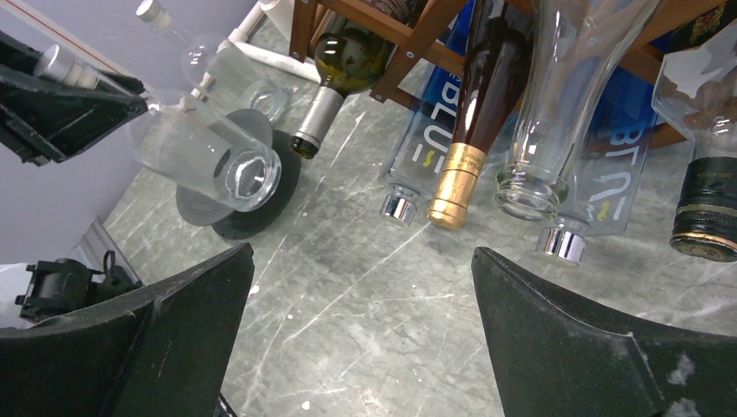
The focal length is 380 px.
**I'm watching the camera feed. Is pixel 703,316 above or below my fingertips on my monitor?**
Pixel 703,316 appears below the fingertips in the picture.

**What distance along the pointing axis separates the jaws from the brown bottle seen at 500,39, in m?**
Estimated 0.210 metres.

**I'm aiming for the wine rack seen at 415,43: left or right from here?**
Looks like right.

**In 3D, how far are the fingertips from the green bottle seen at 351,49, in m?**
Close to 0.274 metres.

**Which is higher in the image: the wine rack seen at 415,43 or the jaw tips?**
In the image, the wine rack seen at 415,43 appears higher than the jaw tips.

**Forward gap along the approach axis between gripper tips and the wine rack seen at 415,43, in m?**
The wine rack seen at 415,43 is 0.235 metres ahead.

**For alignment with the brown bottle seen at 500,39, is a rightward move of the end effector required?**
yes

